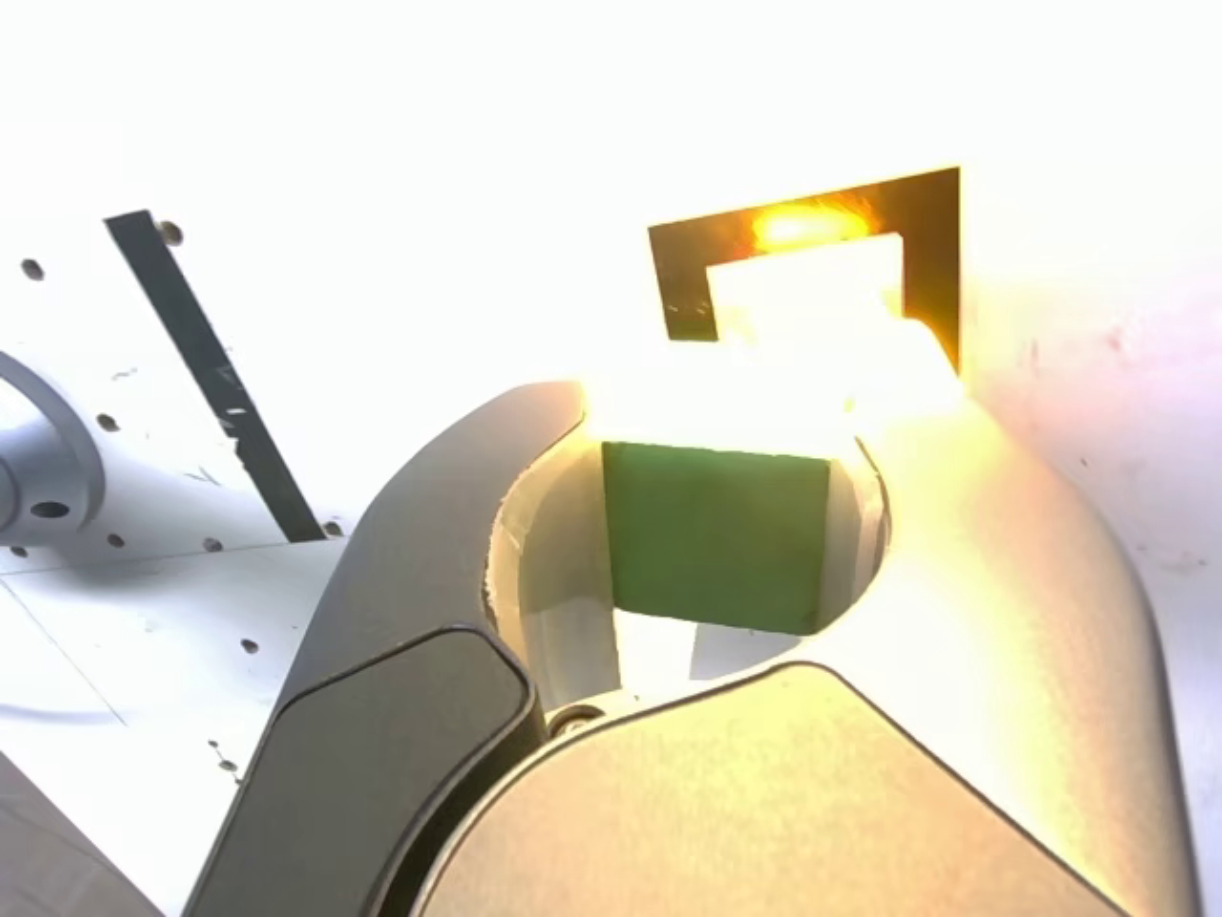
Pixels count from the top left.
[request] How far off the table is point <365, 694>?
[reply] Point <365, 694> is 8 in above the table.
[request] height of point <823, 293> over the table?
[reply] Measured up from the table, point <823, 293> is at 0 in.
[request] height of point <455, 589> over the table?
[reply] Point <455, 589> is 7 in above the table.
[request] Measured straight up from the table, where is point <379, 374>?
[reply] Relative to the table, the height of point <379, 374> is 0 in.
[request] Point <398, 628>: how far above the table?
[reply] Point <398, 628> is 8 in above the table.
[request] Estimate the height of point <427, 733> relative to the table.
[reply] Point <427, 733> is 8 in above the table.
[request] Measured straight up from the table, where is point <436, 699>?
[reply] Relative to the table, the height of point <436, 699> is 8 in.
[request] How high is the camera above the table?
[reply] The lens's height over the table is 10 in.
